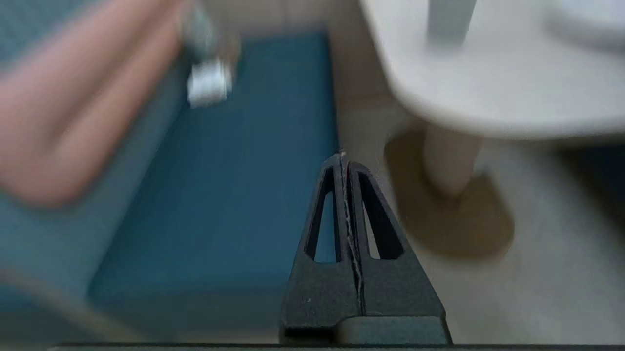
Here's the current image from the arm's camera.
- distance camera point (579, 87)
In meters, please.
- 0.412 m
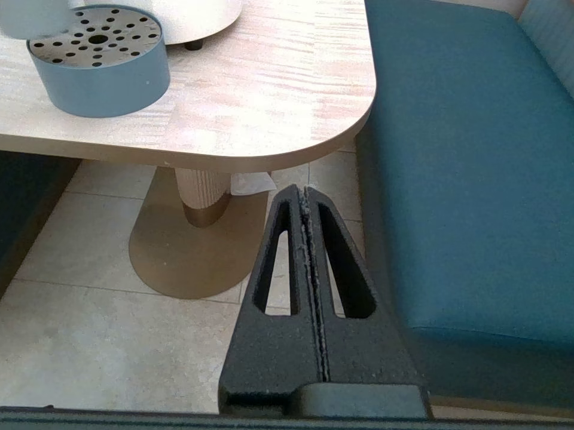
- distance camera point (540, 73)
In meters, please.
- 0.991 m
